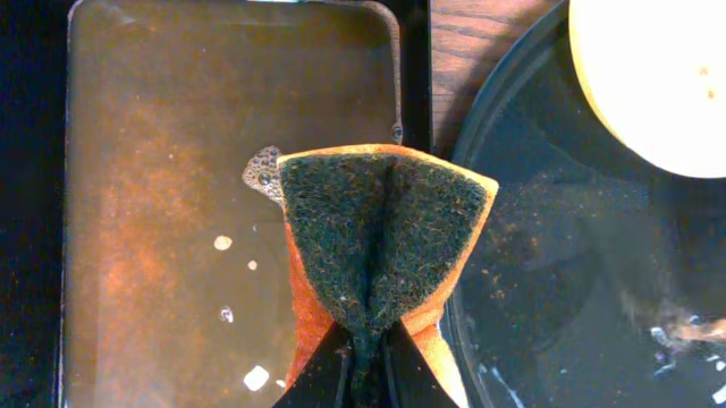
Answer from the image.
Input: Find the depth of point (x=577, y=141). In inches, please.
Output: 8.5 inches
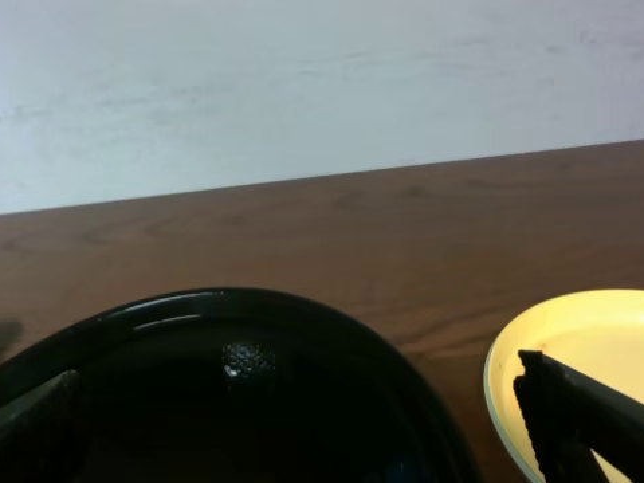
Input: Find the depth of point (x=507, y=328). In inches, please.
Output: 11.9 inches
